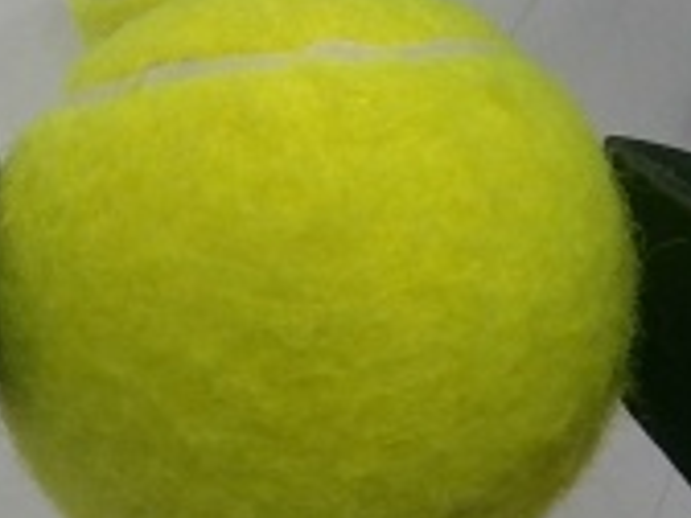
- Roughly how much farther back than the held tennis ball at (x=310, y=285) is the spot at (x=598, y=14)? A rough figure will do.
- roughly 245 mm
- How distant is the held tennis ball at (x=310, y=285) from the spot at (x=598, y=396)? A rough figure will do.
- roughly 33 mm
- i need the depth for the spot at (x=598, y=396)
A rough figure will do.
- roughly 92 mm
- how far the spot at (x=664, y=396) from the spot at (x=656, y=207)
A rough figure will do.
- roughly 21 mm
